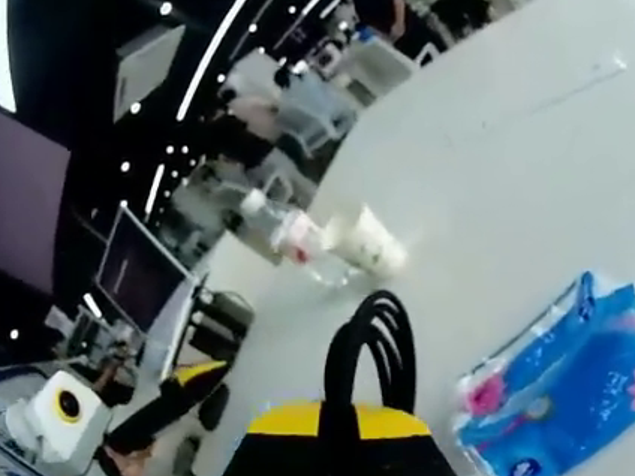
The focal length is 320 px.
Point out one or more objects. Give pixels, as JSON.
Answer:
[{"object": "narrow dark arch", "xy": [369, 346]}]

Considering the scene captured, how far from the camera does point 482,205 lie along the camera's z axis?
0.300 meters

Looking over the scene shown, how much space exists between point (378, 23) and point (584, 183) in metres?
2.464

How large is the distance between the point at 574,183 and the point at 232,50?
527.7 cm

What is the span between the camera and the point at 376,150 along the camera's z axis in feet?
2.254

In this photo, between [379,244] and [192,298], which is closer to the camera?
[379,244]

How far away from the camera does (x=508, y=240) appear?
246 mm

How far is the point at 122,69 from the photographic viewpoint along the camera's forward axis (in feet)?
7.240

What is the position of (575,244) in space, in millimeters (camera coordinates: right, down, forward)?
(195, 0, 182)

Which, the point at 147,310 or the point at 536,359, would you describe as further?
the point at 147,310

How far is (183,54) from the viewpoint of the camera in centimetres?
338.5

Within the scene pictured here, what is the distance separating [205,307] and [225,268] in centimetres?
121.4

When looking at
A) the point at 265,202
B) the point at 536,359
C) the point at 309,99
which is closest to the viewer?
the point at 536,359

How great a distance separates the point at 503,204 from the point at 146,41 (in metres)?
3.362

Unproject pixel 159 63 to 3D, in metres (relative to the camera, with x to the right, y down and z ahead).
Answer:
(-1.676, -1.864, 2.686)

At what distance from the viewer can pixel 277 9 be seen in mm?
4315

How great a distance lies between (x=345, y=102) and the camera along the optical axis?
298.4cm

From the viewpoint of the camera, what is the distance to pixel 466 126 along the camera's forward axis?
43.1 centimetres
